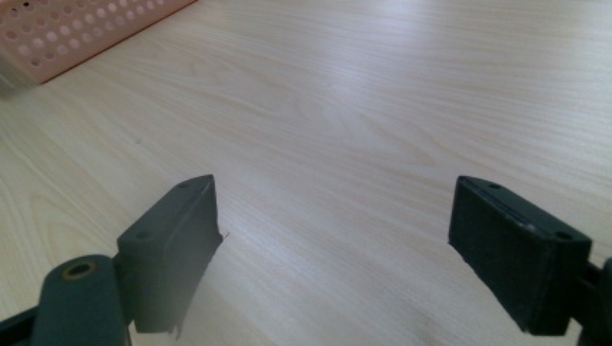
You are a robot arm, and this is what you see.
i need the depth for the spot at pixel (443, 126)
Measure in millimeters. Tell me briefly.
The spot at pixel (443, 126) has a depth from the camera of 206 millimeters.

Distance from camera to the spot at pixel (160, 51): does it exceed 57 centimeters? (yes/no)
No

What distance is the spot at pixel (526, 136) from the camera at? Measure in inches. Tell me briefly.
From the lens, the spot at pixel (526, 136) is about 7.4 inches away.

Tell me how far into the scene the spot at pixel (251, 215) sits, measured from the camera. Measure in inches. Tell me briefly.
Seen from the camera, the spot at pixel (251, 215) lies at a depth of 7.3 inches.

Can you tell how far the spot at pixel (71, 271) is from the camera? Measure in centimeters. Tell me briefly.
The distance between the lens and the spot at pixel (71, 271) is 6.2 centimeters.

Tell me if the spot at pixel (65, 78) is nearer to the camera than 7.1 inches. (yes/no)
No

